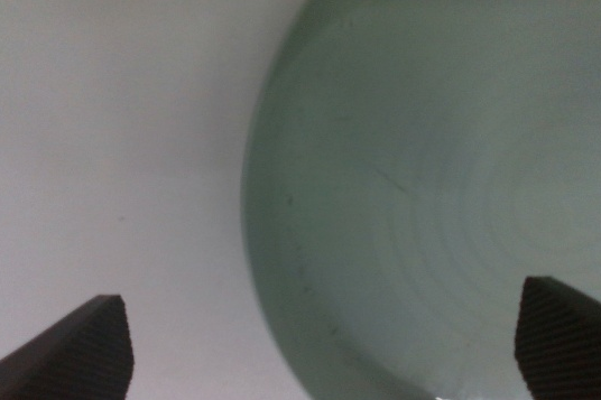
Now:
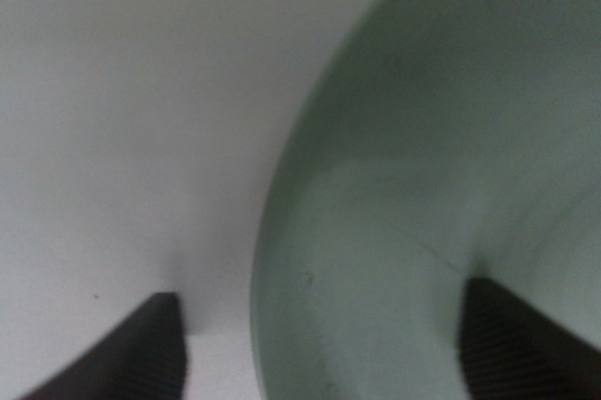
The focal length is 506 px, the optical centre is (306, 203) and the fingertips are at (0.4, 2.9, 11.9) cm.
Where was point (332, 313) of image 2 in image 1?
[309, 228]
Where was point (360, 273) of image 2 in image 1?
[330, 195]
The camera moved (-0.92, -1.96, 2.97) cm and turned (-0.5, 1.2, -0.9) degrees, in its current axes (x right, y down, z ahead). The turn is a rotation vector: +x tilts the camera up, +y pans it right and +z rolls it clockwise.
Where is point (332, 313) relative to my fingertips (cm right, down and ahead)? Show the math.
In image 1: (309, 228)
Lens distortion: small
Corrected for the turn = (309, 228) rotated by (0.5, -1.2, 0.9) degrees = (298, 224)
Shift in y = 224 - 313 = -89 px
Pixels from centre = 224 - 203 = 21 px
Depth = (focal length * move down - pixels from centre * move ahead) / shift = (506 * (-1.96) - 21 * 2.97) / (-89) = (-991.76 - 62.37) / (-89) = -1054.13 / (-89) = 11.8 cm
Right of the camera = (x - centre x) * depth / focal length = (332 - 306) * 11.8 / 506 = 0.6 cm
Down from the camera = (y - centre y) * depth / focal length = (313 - 203) * 11.8 / 506 = 2.6 cm
From the fingertips = (right, down, depth) - fingertips = (0.6, 2.6, 11.8) - (0.4, 2.9, 11.9) = (0.2, -0.3, -0.1) cm
Is that point where the fingertips would close? yes
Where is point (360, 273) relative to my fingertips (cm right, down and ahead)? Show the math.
In image 1: (330, 195)
Lens distortion: small
Corrected for the turn = (330, 195) rotated by (0.5, -1.2, 0.9) degrees = (320, 191)
Shift in y = 191 - 273 = -82 px
Pixels from centre = 191 - 203 = -12 px
Depth = (focal length * move down - pixels from centre * move ahead) / shift = (506 * (-1.96) - (-12) * 2.97) / (-82) = (-991.76 - (-35.64)) / (-82) = -956.12 / (-82) = 11.7 cm
Right of the camera = (x - centre x) * depth / focal length = (360 - 306) * 11.7 / 506 = 1.2 cm
Down from the camera = (y - centre y) * depth / focal length = (273 - 203) * 11.7 / 506 = 1.6 cm
From the fingertips = (right, down, depth) - fingertips = (1.2, 1.6, 11.7) - (0.4, 2.9, 11.9) = (0.8, -1.3, -0.2) cm
Is that point where the fingertips would close? maybe
